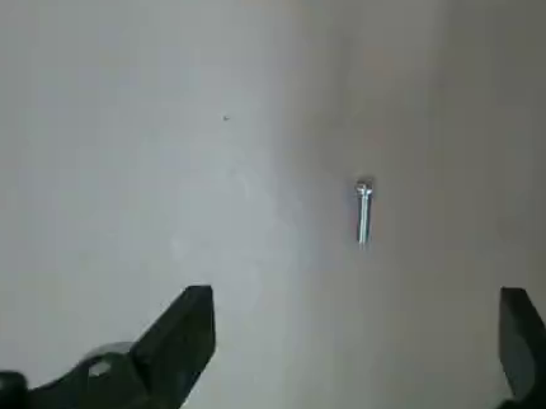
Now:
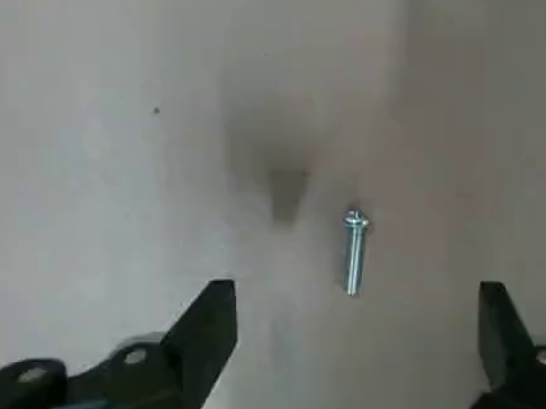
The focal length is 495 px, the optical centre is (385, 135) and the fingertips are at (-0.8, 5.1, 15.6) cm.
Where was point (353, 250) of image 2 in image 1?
[362, 213]
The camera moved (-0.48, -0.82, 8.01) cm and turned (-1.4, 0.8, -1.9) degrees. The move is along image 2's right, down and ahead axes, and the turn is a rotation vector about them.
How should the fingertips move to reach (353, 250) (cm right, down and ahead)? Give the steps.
Same point in image 1: (362, 213)
Lens distortion: small
Without the rotation = (362, 213) rotated by (1.4, -0.8, 1.9) degrees = (353, 200)
Parallax in y = 200 - 250 = -50 px
Pixels from centre = 200 - 135 = 65 px
Depth = (focal length * move down - pixels from centre * move ahead) / parallax = (495 * (-0.82) - 65 * 8.01) / (-50) = (-405.9 - 520.65) / (-50) = -926.55 / (-50) = 18.5 cm
Right of the camera = (x - centre x) * depth / focal length = (353 - 385) * 18.5 / 495 = -1.2 cm
Down from the camera = (y - centre y) * depth / focal length = (250 - 135) * 18.5 / 495 = 4.3 cm
From the fingertips = (right, down, depth) - fingertips = (-1.2, 4.3, 18.5) - (-0.8, 5.1, 15.6) = (-0.4, -0.8, 2.9) cm
Between the fingers? no
